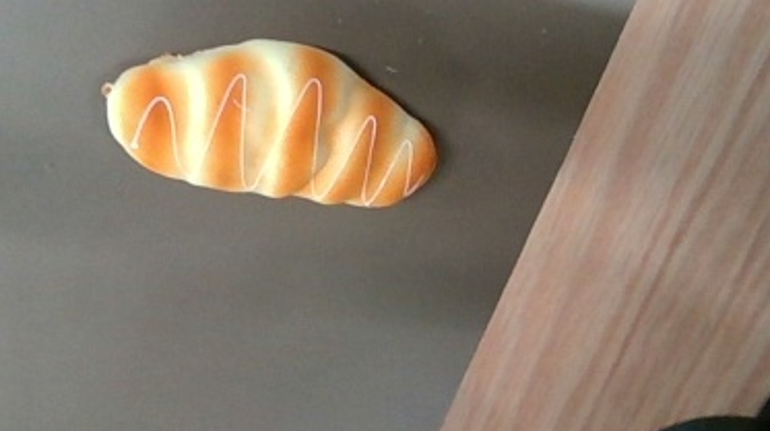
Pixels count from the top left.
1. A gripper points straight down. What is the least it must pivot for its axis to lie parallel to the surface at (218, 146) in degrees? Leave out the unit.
85
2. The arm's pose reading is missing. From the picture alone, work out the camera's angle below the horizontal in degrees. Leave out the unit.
62
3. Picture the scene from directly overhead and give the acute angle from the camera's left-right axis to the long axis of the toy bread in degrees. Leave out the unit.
16
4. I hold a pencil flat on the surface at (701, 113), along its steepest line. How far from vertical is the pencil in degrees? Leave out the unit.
5
